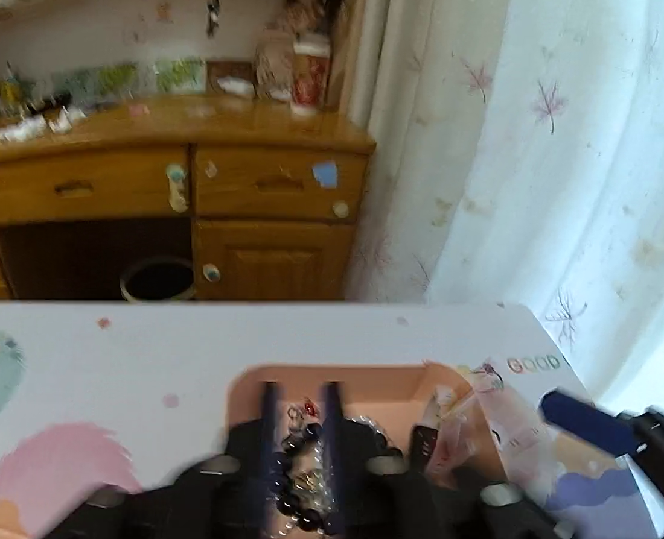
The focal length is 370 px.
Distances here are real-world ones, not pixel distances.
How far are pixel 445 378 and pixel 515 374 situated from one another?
129 millimetres

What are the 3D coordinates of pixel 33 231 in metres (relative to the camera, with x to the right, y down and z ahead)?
(-0.762, -0.117, 0.730)

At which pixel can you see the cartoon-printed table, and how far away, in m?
(84,362), 0.256 m

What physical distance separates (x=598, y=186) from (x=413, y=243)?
0.349 meters

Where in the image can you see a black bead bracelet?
[290,495]

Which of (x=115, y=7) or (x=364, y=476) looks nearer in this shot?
(x=364, y=476)

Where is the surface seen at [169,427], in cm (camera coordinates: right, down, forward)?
(-11.5, 11.3, 23.0)

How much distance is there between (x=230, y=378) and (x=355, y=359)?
4.34 inches

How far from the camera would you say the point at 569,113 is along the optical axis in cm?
35.0

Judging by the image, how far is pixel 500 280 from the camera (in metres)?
0.458

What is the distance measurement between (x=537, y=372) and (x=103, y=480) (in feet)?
1.342

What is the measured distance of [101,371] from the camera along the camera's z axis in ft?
0.830

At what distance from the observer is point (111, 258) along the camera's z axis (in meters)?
1.064

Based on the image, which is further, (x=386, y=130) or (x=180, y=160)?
(x=386, y=130)

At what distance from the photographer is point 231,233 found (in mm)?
735

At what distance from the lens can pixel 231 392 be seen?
21.8cm

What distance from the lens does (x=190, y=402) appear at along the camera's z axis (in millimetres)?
253

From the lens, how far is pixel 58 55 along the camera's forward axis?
30.95 inches

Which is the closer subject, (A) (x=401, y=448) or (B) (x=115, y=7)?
(A) (x=401, y=448)

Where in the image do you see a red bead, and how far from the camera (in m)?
[309, 409], 0.262 m
